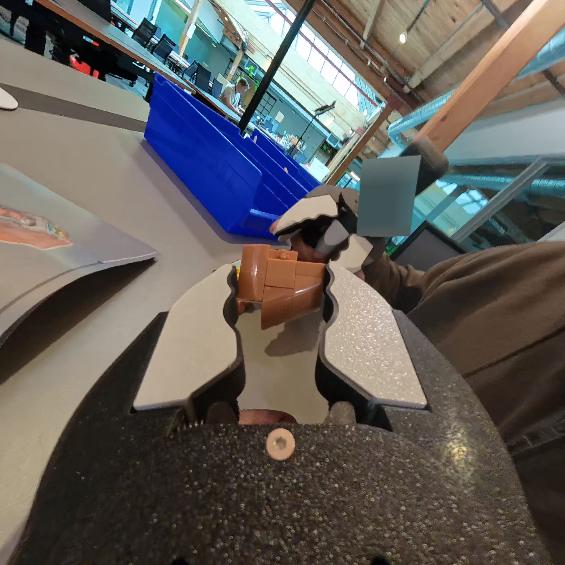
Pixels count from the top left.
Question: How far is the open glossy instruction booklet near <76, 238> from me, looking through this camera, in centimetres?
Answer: 15.0 centimetres

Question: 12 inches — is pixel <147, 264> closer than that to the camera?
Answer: yes

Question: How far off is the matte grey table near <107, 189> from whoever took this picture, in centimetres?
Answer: 25.6 centimetres

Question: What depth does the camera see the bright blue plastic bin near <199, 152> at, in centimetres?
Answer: 36.0 centimetres

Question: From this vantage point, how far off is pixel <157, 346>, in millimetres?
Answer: 77 millimetres

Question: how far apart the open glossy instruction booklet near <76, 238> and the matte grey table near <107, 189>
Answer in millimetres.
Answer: 142 millimetres

